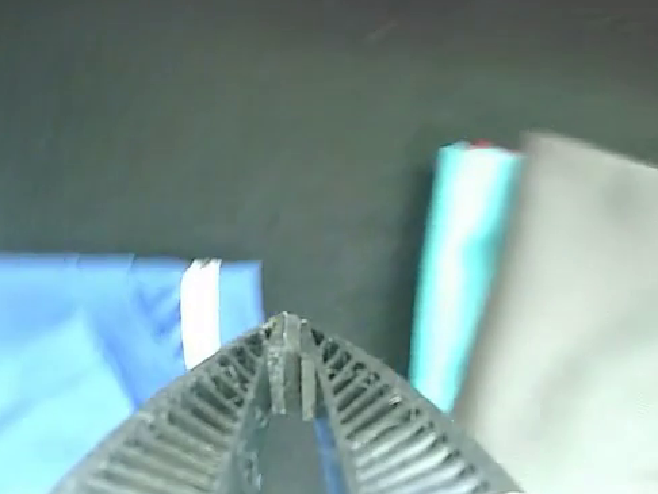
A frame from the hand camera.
> With the spot at <122, 440> as zero, what's the depth of the spot at <91, 309>? (Unit: cm)
16.2
> In this image, is the spot at <406, 291> over 50 centimetres away from the camera? True or false?
false
> Camera-to-spot at <275, 104> range? (Unit: cm)
27.0
> Give me the depth of the spot at <477, 233>. (Unit: cm)
24.7
> How far is the spot at <56, 288> from where the picture was taken? (Unit: cm)
25.3
> please estimate depth for the spot at <515, 149>
(Unit: cm)
27.6
